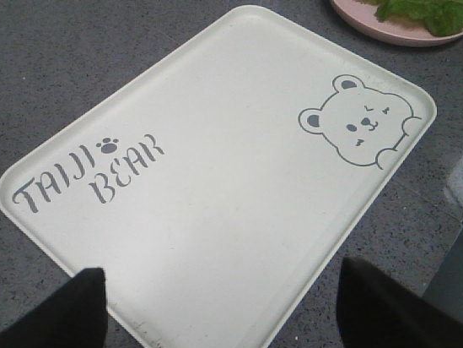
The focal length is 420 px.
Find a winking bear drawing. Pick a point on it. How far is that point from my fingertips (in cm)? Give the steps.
Where the fingertips would meet: pixel (220, 289), depth: about 12.0 cm
Winking bear drawing: pixel (361, 120), depth: about 43.3 cm
Forward = object depth - fingertip depth = 43.3 - 12.0 = 31.3 cm
Right of the fingertips: about 14.6 cm
Down from the fingertips: about -9.7 cm
Straight-line distance = sqrt(forward^2 + right^2 + down^2) = sqrt(31.3^2 + 14.6^2 + (-9.7)^2) = 35.9 cm
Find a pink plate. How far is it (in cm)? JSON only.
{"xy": [359, 14], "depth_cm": 52.3}
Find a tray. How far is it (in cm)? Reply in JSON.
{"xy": [215, 182], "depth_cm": 38.5}
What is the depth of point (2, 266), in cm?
33.8
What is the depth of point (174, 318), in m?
0.317
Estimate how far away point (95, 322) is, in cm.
10.7
